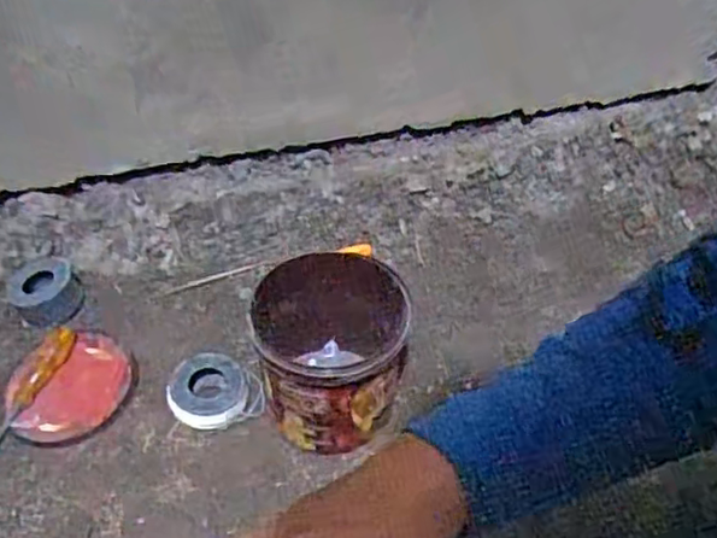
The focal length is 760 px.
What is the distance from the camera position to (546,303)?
0.954 meters

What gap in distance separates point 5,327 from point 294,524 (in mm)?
803

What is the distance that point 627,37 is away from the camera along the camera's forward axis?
1.056 metres

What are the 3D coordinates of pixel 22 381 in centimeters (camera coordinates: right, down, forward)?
(-37.9, 12.7, 85.0)

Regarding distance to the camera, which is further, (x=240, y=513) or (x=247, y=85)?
(x=247, y=85)

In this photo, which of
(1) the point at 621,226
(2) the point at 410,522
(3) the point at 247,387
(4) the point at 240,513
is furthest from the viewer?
(1) the point at 621,226

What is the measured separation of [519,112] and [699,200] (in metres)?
0.272

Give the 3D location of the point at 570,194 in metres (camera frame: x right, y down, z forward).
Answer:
(0.303, -0.106, 1.098)

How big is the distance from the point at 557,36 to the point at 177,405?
680mm

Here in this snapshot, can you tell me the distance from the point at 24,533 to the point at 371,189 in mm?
618

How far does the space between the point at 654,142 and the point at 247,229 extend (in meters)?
0.607

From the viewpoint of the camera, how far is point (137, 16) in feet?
2.610

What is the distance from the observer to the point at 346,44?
37.52 inches

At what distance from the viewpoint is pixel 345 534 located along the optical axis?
0.926 ft

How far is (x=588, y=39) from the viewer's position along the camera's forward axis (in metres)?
1.046

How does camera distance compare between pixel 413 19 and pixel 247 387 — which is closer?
pixel 247 387

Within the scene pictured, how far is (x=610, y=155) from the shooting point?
44.19 inches

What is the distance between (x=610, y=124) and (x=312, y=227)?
46.8cm

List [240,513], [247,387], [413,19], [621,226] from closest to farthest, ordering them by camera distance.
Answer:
[240,513] → [247,387] → [413,19] → [621,226]

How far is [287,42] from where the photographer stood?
91.7cm

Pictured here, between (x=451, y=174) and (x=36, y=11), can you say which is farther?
(x=451, y=174)

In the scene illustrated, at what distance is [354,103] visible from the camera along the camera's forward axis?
1.038 metres

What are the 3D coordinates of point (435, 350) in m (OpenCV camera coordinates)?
(0.092, 0.097, 0.915)
